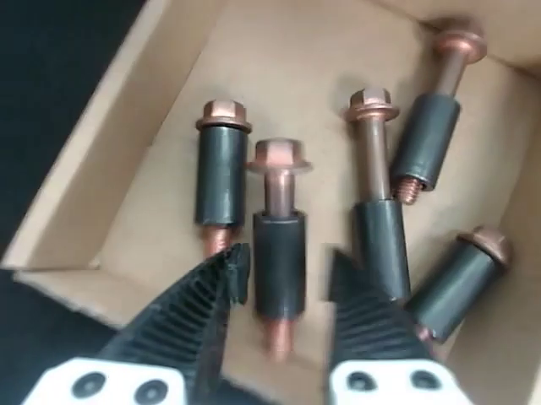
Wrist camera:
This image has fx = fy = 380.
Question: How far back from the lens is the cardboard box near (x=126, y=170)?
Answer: 0.136 metres

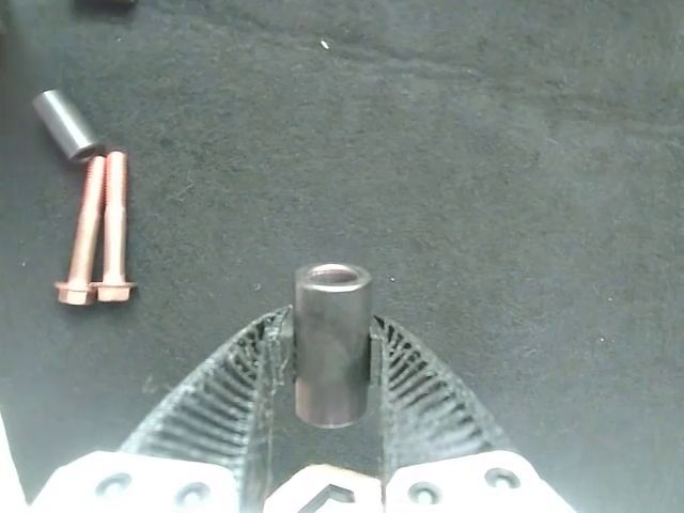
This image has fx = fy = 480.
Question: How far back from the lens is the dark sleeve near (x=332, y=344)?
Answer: 0.120 metres

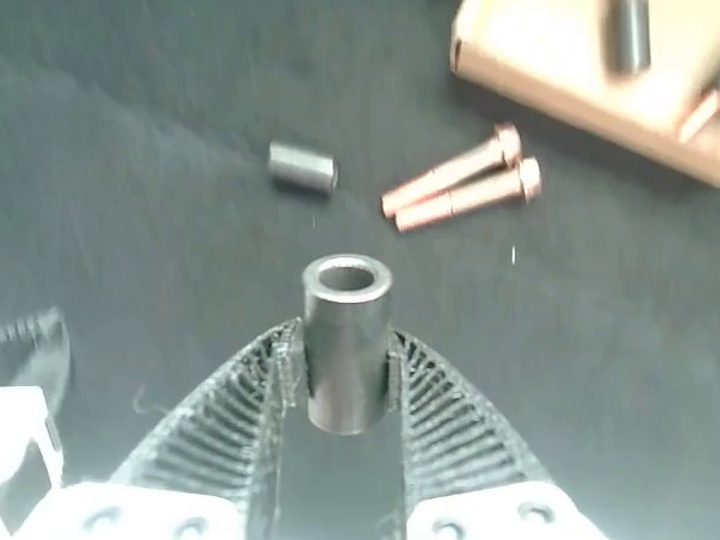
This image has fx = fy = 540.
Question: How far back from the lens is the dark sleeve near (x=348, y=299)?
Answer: 0.114 metres

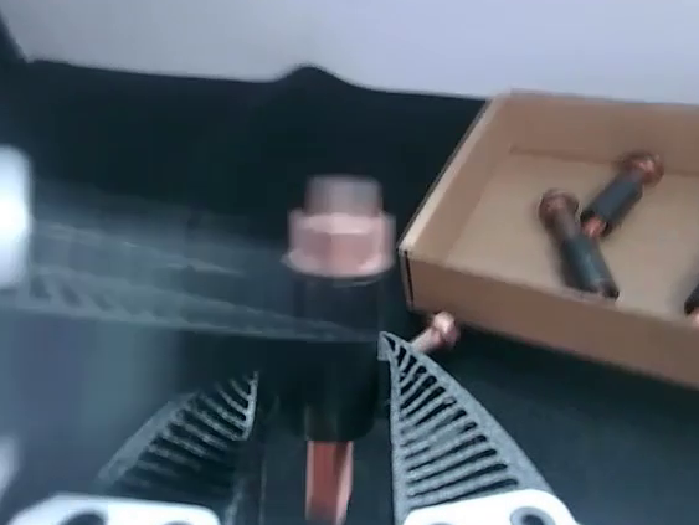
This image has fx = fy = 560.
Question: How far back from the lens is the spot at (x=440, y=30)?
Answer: 0.407 metres

